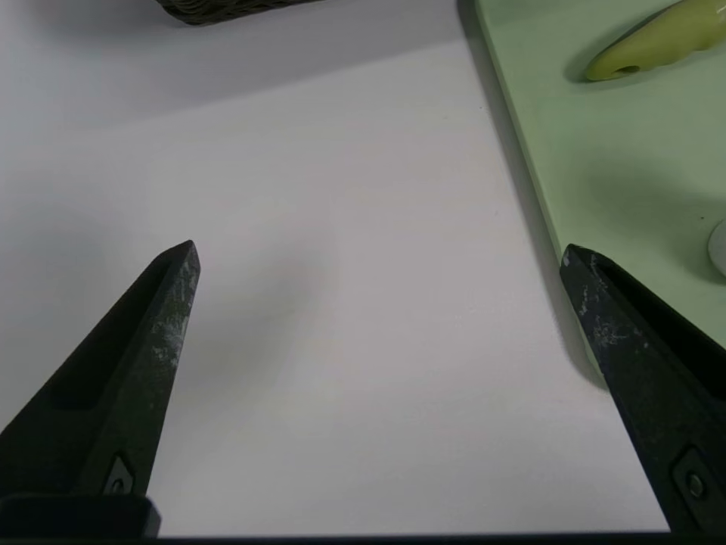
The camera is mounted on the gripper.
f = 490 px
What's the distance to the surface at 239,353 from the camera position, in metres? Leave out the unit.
0.257

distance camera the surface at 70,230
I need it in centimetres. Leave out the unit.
26.6

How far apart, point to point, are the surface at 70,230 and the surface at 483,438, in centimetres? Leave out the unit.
25.2

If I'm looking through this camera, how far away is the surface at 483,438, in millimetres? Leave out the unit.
253

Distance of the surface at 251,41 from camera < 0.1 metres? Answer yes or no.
no

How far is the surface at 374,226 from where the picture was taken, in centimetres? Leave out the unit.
27.1

